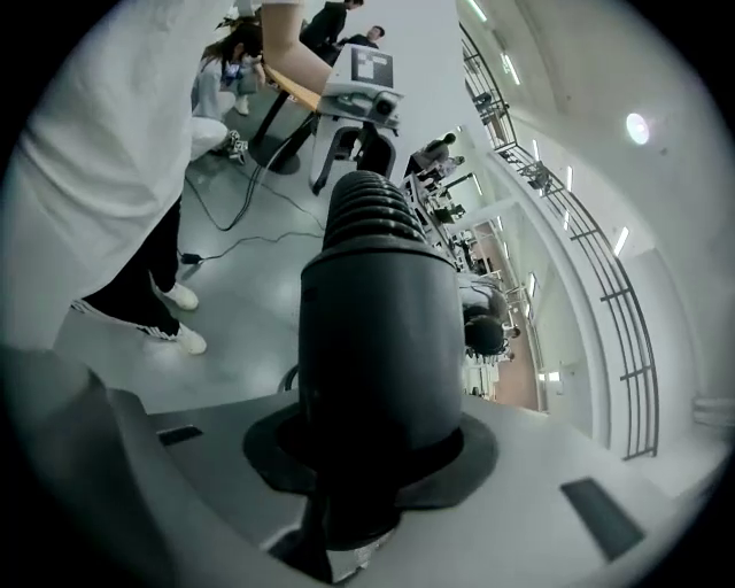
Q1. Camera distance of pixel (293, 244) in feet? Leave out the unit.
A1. 4.3

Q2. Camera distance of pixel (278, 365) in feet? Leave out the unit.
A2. 3.3

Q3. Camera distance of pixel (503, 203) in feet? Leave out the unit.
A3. 10.9

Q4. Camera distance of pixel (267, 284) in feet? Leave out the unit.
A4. 3.6

